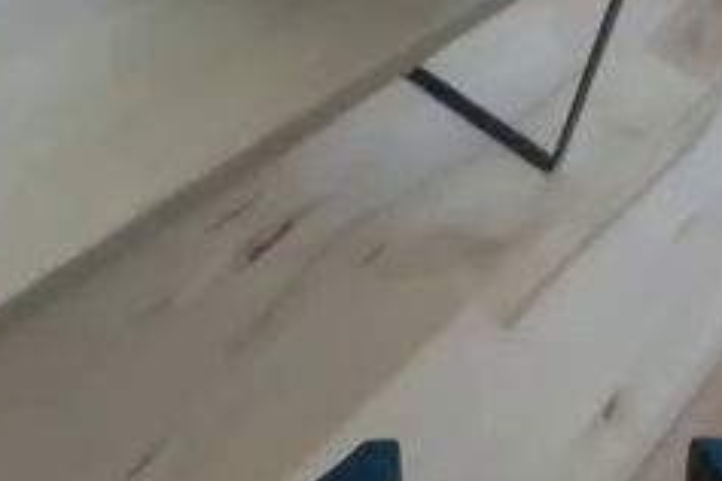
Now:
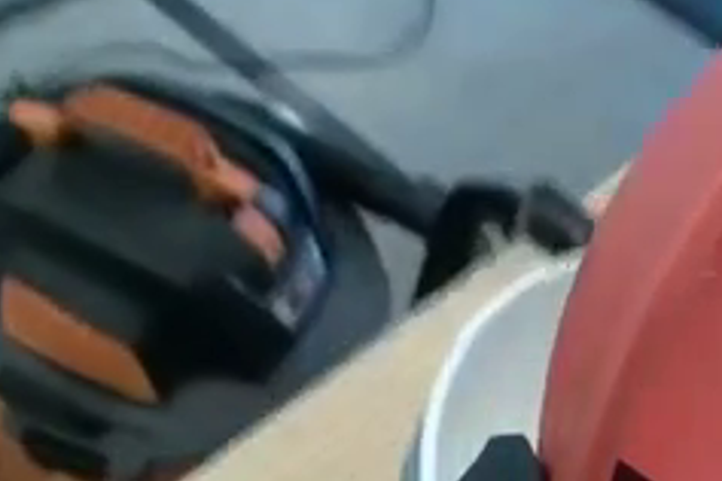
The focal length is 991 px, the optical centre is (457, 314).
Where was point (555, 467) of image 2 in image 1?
on the gripper
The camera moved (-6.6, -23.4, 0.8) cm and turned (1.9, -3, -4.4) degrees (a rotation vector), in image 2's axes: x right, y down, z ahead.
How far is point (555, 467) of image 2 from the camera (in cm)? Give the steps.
Match in image 1: it moves with the camera, so can't triangulate
Estimated depth ≈ 9.4 cm
